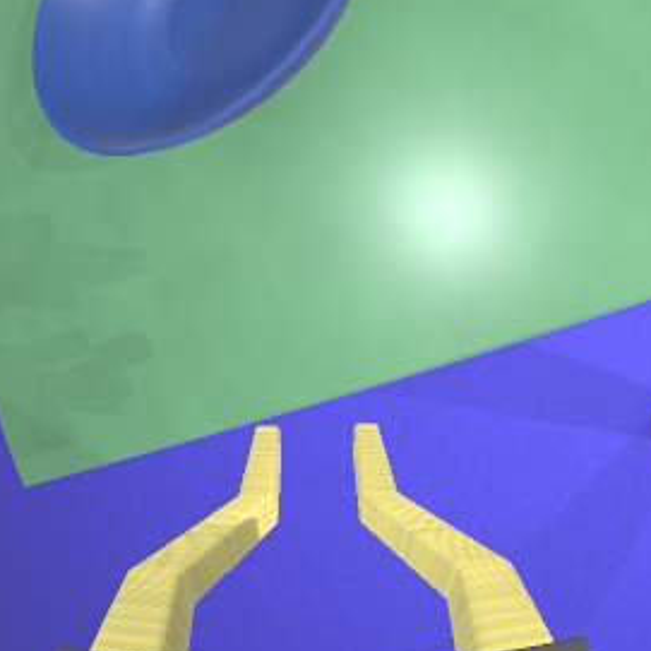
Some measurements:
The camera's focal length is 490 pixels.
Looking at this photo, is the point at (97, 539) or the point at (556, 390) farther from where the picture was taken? the point at (97, 539)
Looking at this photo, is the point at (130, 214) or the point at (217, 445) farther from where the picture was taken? the point at (217, 445)
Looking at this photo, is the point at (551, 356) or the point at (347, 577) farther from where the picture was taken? the point at (347, 577)
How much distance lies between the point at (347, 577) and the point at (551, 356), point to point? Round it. 72 cm
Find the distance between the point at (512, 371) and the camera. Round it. 90 cm
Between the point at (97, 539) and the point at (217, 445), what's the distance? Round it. 71 cm
